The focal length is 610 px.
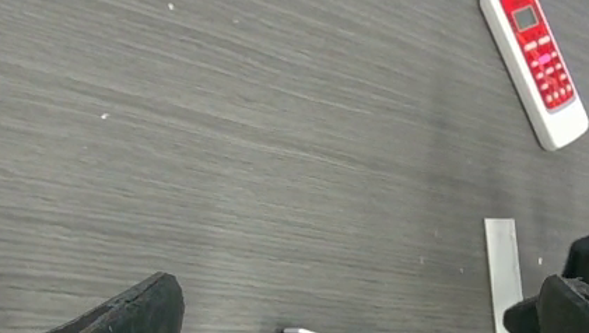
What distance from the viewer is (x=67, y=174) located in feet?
0.984

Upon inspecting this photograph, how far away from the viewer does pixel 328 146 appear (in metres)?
0.368

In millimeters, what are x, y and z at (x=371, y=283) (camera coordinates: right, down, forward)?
(47, 71, 361)

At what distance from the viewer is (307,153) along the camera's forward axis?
14.23 inches

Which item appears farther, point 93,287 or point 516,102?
point 516,102

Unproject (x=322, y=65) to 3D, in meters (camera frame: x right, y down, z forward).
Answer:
(0.019, -0.062, 0.381)

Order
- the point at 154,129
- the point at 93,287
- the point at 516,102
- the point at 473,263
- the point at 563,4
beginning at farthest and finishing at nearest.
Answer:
1. the point at 563,4
2. the point at 516,102
3. the point at 473,263
4. the point at 154,129
5. the point at 93,287

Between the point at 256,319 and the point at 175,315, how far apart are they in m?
0.184

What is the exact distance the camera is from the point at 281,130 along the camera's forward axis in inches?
14.05

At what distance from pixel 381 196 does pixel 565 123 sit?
0.606 ft

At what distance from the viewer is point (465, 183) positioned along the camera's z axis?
16.27 inches

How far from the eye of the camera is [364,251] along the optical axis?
14.30 inches

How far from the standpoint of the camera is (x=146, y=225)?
1.017 feet

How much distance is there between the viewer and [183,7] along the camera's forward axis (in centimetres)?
34.7

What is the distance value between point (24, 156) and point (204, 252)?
3.68 inches

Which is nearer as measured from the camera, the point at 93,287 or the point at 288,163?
the point at 93,287

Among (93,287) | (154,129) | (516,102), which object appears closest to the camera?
(93,287)

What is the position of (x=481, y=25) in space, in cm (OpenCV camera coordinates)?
(14.4, -10.8, 45.7)

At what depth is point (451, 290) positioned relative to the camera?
0.387 m

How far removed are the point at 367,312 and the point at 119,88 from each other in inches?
7.22

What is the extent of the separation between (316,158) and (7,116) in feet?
0.519

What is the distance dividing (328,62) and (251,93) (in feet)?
0.192

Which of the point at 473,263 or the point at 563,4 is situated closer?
the point at 473,263
